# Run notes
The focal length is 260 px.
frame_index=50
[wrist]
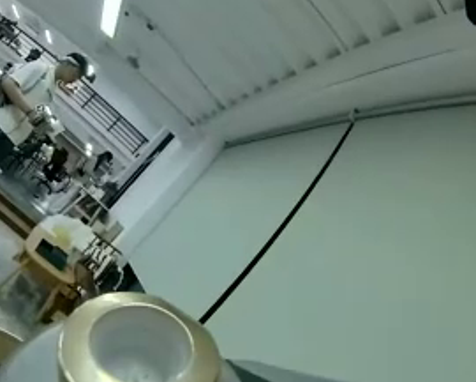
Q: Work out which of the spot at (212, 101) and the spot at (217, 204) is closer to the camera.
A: spot at (217, 204)
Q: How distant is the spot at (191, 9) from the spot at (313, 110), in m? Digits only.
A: 1.39
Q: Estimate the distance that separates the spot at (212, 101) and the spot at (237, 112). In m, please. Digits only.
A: 0.57
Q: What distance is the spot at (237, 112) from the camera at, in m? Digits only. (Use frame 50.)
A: 3.02
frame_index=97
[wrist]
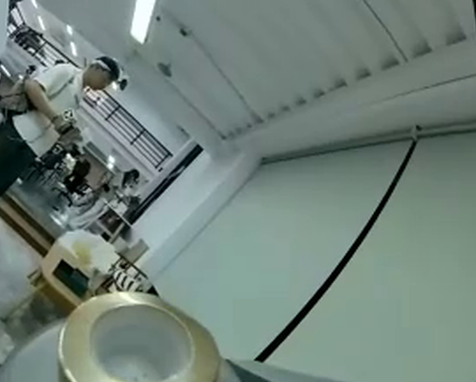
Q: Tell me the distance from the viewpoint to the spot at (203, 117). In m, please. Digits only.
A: 4.01
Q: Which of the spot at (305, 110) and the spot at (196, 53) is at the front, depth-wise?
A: spot at (305, 110)
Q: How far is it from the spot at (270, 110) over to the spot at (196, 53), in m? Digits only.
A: 1.00
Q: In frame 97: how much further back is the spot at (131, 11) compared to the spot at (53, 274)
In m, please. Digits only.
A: 1.47
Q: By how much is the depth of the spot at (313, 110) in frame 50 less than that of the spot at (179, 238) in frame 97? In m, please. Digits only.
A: 0.58
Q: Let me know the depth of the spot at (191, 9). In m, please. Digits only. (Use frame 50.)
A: 2.33
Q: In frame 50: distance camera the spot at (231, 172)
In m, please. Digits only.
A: 2.72
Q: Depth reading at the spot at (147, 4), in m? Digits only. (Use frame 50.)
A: 2.49
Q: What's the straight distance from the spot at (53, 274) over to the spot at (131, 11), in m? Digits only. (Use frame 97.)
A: 3.09
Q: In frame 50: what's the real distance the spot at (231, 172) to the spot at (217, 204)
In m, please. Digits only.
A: 0.46
